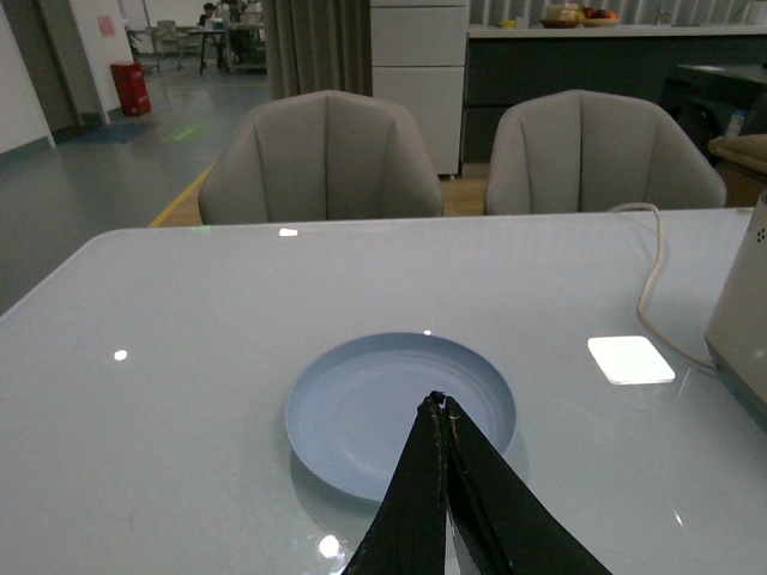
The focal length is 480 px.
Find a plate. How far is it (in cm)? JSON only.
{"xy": [360, 403], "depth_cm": 45.0}
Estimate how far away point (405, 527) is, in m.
0.065
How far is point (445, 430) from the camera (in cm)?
8.4
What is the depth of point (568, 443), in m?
0.408
